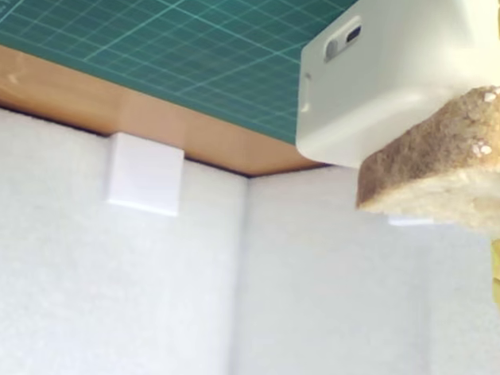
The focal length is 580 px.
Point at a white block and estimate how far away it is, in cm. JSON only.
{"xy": [146, 161], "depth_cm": 52.9}
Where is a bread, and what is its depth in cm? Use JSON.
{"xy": [454, 172], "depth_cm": 21.8}
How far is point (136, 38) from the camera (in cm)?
33.4
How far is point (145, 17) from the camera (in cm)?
30.9
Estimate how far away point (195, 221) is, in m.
0.560
